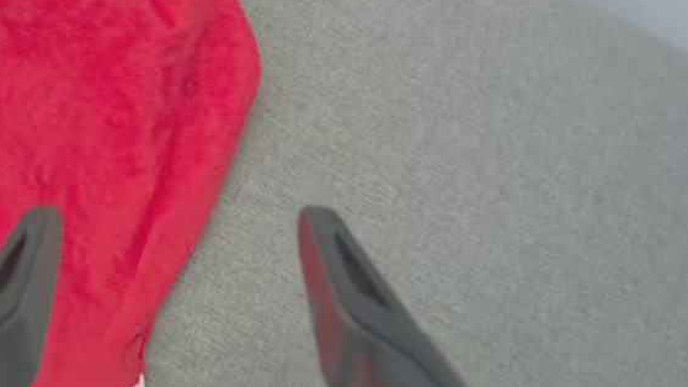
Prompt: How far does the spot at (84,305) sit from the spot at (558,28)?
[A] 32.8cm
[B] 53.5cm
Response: [A]

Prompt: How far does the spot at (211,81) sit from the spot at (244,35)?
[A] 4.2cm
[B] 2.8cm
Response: [B]

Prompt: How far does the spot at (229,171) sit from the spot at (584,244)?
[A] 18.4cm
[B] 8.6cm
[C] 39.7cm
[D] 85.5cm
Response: [A]

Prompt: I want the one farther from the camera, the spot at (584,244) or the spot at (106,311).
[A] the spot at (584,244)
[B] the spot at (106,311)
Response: [A]

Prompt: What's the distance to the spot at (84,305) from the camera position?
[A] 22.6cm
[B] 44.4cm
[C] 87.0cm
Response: [A]

